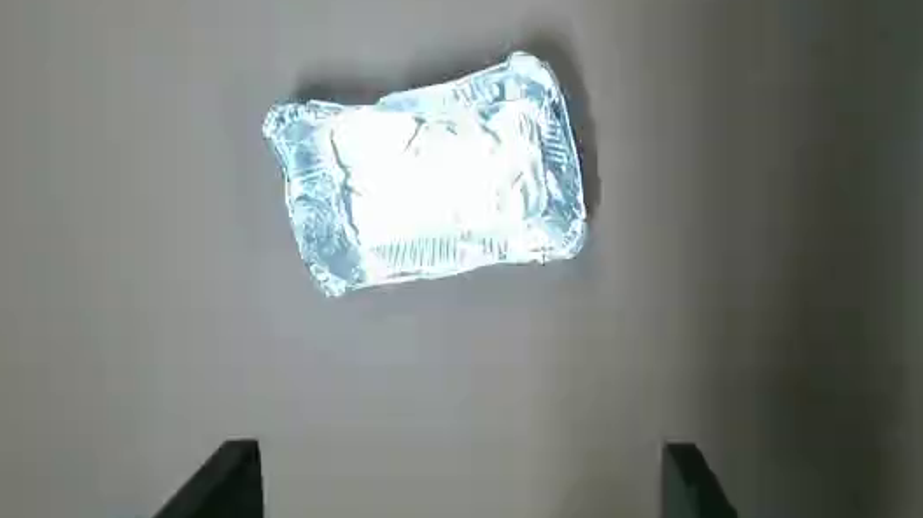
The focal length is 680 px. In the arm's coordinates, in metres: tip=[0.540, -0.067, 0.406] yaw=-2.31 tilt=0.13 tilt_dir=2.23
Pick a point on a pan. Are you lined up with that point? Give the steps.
Pan: at (426, 175)
Where the gripper would land: (511, 169)
Offset right in the picture ≈ -0.068 m
Offset up in the picture ≈ -0.006 m
Picture right, in the arm's axes = (cos(yaw), sin(yaw)) = (cos(-2.31), sin(-2.31)) = (-0.674, -0.739)
Picture up, in the arm's axes = (-sin(yaw), cos(yaw)) = (0.739, -0.674)
Move = offset right × picture right + offset up × picture up = -0.068 × (-0.674, -0.739) + (-0.006) × (0.739, -0.674) = (0.041, 0.054) m
New position = tip + move = (0.540, -0.067) + (0.041, 0.054) = (0.581, -0.013) m
Distance to move = √(0.041² + 0.054²) = 0.068 m
Lined up (within 0.02 m)? 0.068 ≥ 0.02, so no
